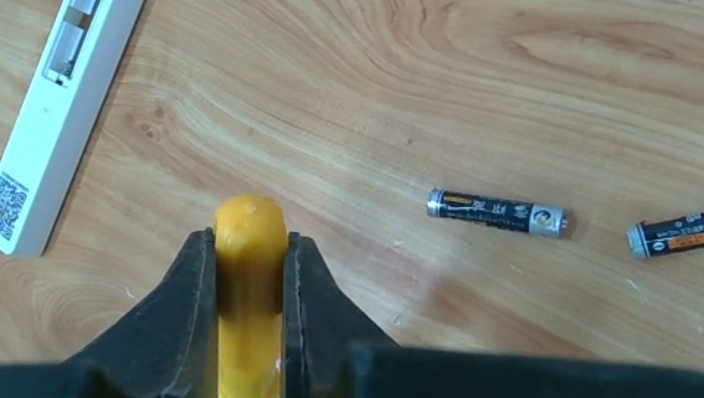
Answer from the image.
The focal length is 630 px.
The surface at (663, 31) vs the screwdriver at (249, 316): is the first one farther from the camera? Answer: Yes
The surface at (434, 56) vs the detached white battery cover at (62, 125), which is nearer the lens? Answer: The surface at (434, 56) is in front.
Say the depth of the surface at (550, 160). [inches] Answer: Estimated at 8.5 in.
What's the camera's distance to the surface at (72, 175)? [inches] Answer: About 11.8 in from the camera.
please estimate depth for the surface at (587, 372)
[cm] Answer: The camera is 3.7 cm from the surface at (587, 372).
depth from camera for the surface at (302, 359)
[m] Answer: Around 0.078 m.
